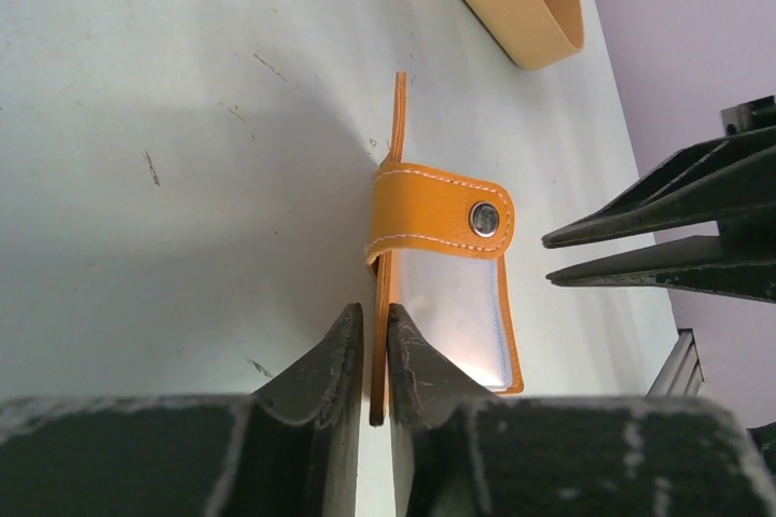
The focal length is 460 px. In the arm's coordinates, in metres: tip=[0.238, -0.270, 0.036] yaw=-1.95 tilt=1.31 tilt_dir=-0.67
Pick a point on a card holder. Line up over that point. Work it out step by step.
Card holder: at (427, 215)
Where the gripper would land: (311, 326)
Error right in the image ~ -0.019 m, after correcting for the viewing angle (in raw pixels, the point is right of the landing spot)
Error up in the image ~ 0.018 m
Image right, in the arm's axes = (cos(yaw), sin(yaw)) = (cos(-1.95), sin(-1.95)) = (-0.370, -0.929)
Image up, in the arm's axes = (-sin(yaw), cos(yaw)) = (0.929, -0.370)
Move = error right * image right + error up * image up = -0.019 * (-0.370, -0.929) + 0.018 * (0.929, -0.370) = (0.024, 0.011) m
New position = tip + move = (0.238, -0.270) + (0.024, 0.011) = (0.262, -0.259) m
Length of the move = sqrt(0.024**2 + 0.011**2) = 0.026 m
Lined up before the move (within 0.02 m)? 0.026 >= 0.02, so no
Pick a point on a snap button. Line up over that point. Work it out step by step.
Snap button: at (484, 220)
Where the gripper would land: (311, 326)
Error right in the image ~ -0.003 m
Error up in the image ~ 0.020 m
Image right, in the arm's axes = (cos(yaw), sin(yaw)) = (cos(-1.95), sin(-1.95)) = (-0.370, -0.929)
Image up, in the arm's axes = (-sin(yaw), cos(yaw)) = (0.929, -0.370)
Move = error right * image right + error up * image up = -0.003 * (-0.370, -0.929) + 0.020 * (0.929, -0.370) = (0.020, -0.005) m
New position = tip + move = (0.238, -0.270) + (0.020, -0.005) = (0.258, -0.275) m
Length of the move = sqrt(0.020**2 + (-0.005)**2) = 0.021 m
Lined up before the move (within 0.02 m)? 0.021 >= 0.02, so no
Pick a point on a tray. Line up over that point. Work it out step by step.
Tray: at (530, 27)
Where the gripper would land: (311, 326)
Error right in the image ~ 0.147 m
Error up in the image ~ 0.217 m
Image right, in the arm's axes = (cos(yaw), sin(yaw)) = (cos(-1.95), sin(-1.95)) = (-0.370, -0.929)
Image up, in the arm's axes = (-sin(yaw), cos(yaw)) = (0.929, -0.370)
Move = error right * image right + error up * image up = 0.147 * (-0.370, -0.929) + 0.217 * (0.929, -0.370) = (0.147, -0.217) m
New position = tip + move = (0.238, -0.270) + (0.147, -0.217) = (0.385, -0.487) m
Length of the move = sqrt(0.147**2 + (-0.217)**2) = 0.262 m
Lined up before the move (within 0.02 m)? 0.262 >= 0.02, so no
